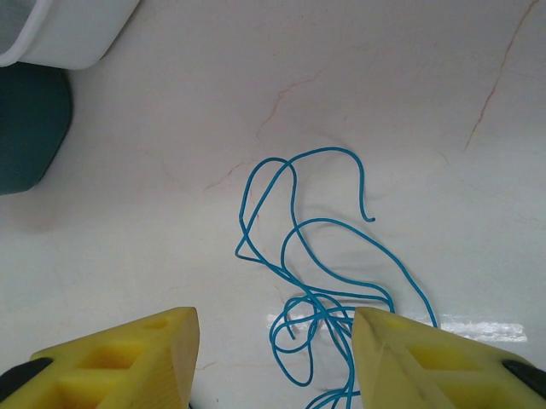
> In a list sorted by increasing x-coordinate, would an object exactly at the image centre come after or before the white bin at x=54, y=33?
after
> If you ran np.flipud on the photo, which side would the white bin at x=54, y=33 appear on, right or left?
left
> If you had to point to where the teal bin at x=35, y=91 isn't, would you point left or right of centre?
right
